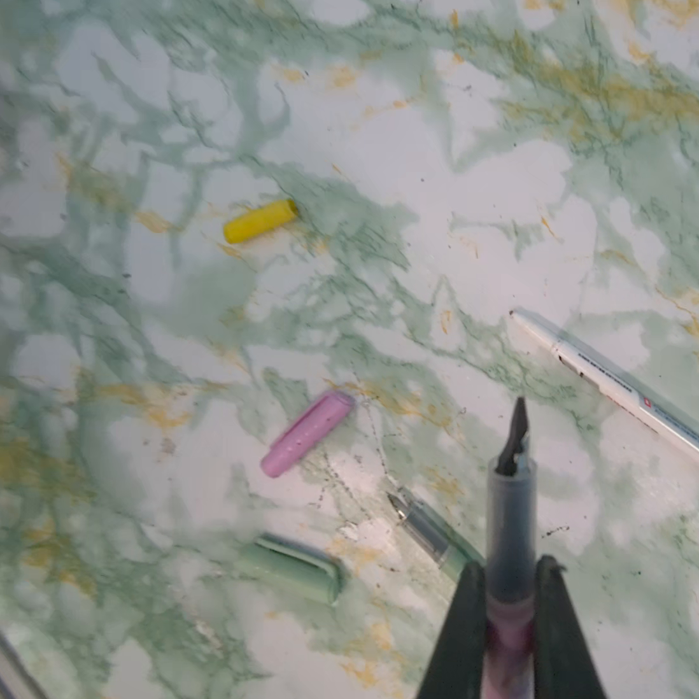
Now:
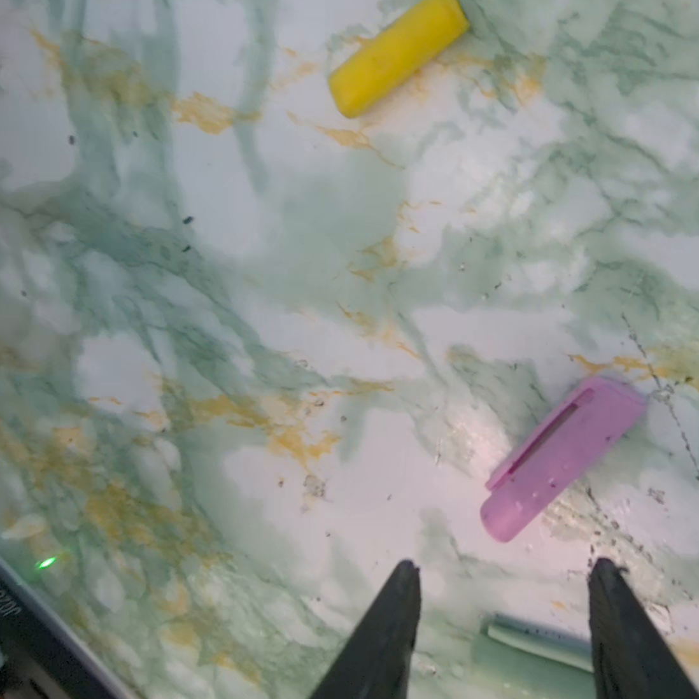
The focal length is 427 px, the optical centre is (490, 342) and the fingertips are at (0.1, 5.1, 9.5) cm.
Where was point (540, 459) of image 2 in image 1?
[297, 432]
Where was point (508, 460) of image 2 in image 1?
[282, 433]
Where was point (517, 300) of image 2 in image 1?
[303, 347]
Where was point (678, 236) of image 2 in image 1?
[378, 327]
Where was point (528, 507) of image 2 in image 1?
[284, 457]
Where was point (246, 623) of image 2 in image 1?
[94, 545]
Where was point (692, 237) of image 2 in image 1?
[384, 328]
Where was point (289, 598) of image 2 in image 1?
[131, 525]
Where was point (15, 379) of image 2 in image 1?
out of view
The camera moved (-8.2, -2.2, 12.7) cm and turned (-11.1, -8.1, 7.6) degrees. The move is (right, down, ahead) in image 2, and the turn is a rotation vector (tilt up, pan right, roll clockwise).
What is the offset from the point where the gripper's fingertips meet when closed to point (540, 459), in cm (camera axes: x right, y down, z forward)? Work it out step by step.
In image 1: (297, 432)
Lens distortion: small
Corrected for the turn = (297, 432) rotated by (11.1, 8.1, -7.6) degrees = (377, 365)
Shift in x = 377 − 540 = -163 px
Pixels from centre = 377 − 490 = -113 px
Depth = (focal length × move right − pixels from centre × move ahead) / shift = (427 × (-8.2) − (-113) × 12.7) / (-163) = (-3501.4 − (-1435.1)) / (-163) = -2066.3 / (-163) = 12.7 cm
Right of the camera ≈ 1.5 cm
Down from the camera ≈ 3.2 cm
From the fingertips = (right, down, depth) − fingertips = (1.5, 3.2, 12.7) − (0.1, 5.1, 9.5) = (1.4, -1.9, 3.2) cm
If I closed now, would that point be between the fingertips? no
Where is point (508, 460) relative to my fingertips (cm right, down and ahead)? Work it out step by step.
In image 1: (282, 433)
Lens distortion: small
Corrected for the turn = (282, 433) rotated by (11.1, 8.1, -7.6) degrees = (364, 367)
Shift in x = 364 − 508 = -144 px
Pixels from centre = 364 − 490 = -126 px
Depth = (focal length × move right − pixels from centre × move ahead) / shift = (427 × (-8.2) − (-126) × 12.7) / (-144) = (-3501.4 − (-1600.2)) / (-144) = -1901.2 / (-144) = 13.2 cm
Right of the camera ≈ 0.6 cm
Down from the camera ≈ 3.4 cm
From the fingertips = (right, down, depth) − fingertips = (0.6, 3.4, 13.2) − (0.1, 5.1, 9.5) = (0.5, -1.7, 3.7) cm
If I closed now, would that point be between the fingertips? no
